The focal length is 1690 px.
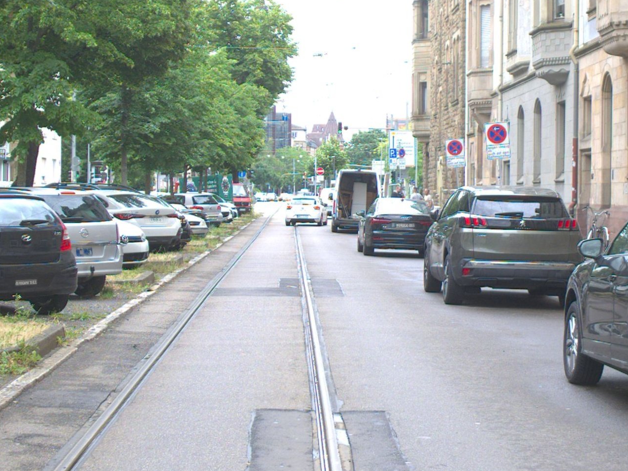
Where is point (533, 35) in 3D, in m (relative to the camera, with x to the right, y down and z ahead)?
(6.12, -5.55, 47.04)

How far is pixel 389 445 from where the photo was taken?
10.1 m

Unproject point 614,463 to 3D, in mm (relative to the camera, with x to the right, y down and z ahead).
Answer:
(1706, 1283, 9583)

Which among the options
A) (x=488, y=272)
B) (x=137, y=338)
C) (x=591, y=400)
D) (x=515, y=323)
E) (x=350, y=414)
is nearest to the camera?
(x=350, y=414)

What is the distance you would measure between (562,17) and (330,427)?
3101 centimetres

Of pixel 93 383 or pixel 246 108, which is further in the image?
pixel 246 108

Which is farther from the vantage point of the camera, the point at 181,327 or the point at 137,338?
the point at 181,327

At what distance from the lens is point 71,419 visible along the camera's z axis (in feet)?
36.3

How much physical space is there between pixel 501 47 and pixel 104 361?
42443 mm

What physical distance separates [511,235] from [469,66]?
45455 millimetres

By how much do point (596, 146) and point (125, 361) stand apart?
2512 centimetres

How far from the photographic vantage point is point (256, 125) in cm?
7048

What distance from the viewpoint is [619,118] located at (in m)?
36.0

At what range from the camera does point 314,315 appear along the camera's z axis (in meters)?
19.6

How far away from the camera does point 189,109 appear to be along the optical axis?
4977 cm

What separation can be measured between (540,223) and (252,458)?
13120 mm

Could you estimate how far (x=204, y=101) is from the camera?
165ft

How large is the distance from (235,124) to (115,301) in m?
41.4

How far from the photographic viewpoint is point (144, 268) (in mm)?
26437

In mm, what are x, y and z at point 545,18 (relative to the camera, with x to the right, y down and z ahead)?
(6384, -5946, 46548)

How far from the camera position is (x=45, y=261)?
18.9 meters

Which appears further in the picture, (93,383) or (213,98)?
(213,98)

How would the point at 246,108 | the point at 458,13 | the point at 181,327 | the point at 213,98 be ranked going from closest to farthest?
the point at 181,327, the point at 213,98, the point at 246,108, the point at 458,13
